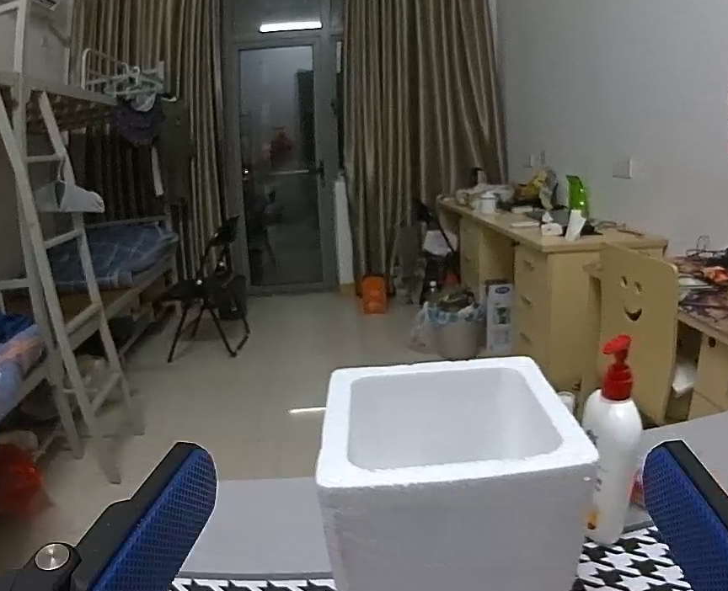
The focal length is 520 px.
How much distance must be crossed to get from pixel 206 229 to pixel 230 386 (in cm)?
160.6

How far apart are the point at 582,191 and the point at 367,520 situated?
8.482ft

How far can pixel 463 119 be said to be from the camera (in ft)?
12.13

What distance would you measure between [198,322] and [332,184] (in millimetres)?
1468

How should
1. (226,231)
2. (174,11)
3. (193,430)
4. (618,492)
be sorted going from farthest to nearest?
1. (174,11)
2. (226,231)
3. (193,430)
4. (618,492)

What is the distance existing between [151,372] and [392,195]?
2.10 meters

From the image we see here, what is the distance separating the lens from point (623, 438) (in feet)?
1.23

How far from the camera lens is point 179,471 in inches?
3.90

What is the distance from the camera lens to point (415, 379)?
44.3 cm

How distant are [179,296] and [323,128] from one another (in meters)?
1.68

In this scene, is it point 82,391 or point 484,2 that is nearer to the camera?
point 82,391

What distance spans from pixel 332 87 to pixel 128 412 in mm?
2778

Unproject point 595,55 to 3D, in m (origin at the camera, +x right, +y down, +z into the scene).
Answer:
(1.143, -1.235, 2.246)

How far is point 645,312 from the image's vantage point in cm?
116.0

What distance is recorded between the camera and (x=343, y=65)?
3.63 metres

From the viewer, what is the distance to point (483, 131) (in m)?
3.72

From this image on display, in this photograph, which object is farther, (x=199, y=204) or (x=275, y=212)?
(x=275, y=212)

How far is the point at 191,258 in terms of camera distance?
375.5cm

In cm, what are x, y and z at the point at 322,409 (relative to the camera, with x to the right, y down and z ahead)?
(-19.1, 50.5, 227.2)

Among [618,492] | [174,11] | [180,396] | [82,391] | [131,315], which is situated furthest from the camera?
[174,11]

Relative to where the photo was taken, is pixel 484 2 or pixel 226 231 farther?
pixel 484 2

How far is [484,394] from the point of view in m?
0.44

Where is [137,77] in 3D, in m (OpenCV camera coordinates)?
(-1.381, -1.276, 2.698)
